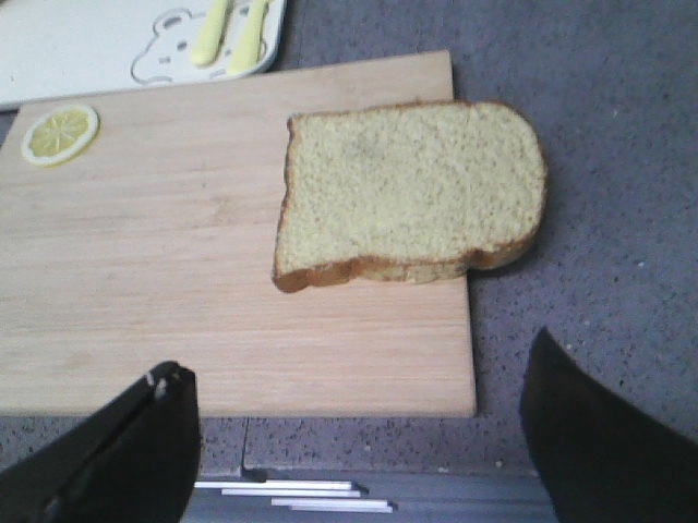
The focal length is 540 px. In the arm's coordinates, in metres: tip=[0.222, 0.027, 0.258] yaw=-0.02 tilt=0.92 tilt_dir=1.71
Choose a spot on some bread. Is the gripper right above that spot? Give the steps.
Bread: at (418, 193)
Going straight down, the gripper lands at: (427, 487)
Offset right in the image ≈ 0.011 m
Offset up in the image ≈ 0.137 m
Image right, in the arm's axes = (cos(yaw), sin(yaw)) = (cos(-0.02), sin(-0.02)) = (1.000, -0.020)
Image up, in the arm's axes = (-sin(yaw), cos(yaw)) = (0.020, 1.000)
Move = offset right × image right + offset up × image up = 0.011 × (1.000, -0.020) + 0.137 × (0.020, 1.000) = (0.014, 0.137) m
Target = tip + move = (0.222, 0.027) + (0.014, 0.137) = (0.236, 0.164) m
Distance to move = √(0.014² + 0.137²) = 0.138 m
Lined up (within 0.02 m)? 0.138 ≥ 0.02, so no
